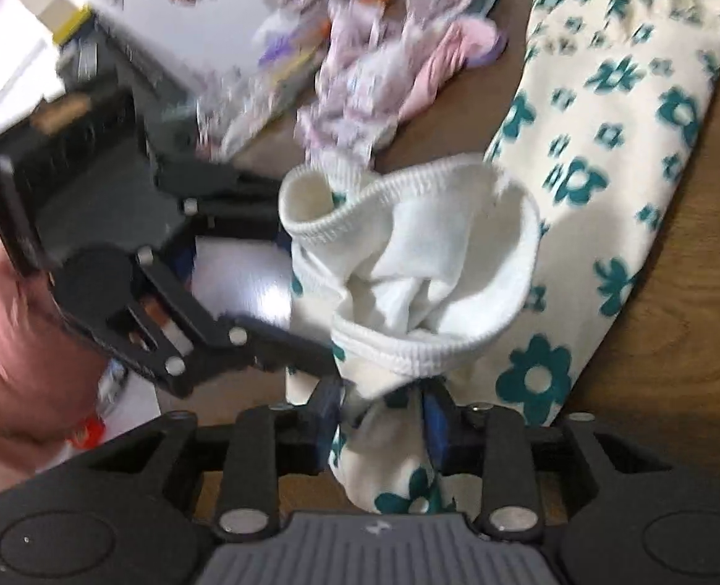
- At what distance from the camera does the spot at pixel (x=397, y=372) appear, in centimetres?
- Its depth is about 12.3 centimetres.
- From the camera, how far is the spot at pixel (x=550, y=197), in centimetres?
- 19.7 centimetres, roughly.
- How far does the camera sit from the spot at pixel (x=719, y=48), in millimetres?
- Roughly 173 millimetres.
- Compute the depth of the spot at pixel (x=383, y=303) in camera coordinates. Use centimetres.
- Looks like 13.6 centimetres.
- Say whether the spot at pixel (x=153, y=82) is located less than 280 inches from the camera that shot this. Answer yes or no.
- Yes
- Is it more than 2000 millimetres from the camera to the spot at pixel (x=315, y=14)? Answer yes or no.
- No
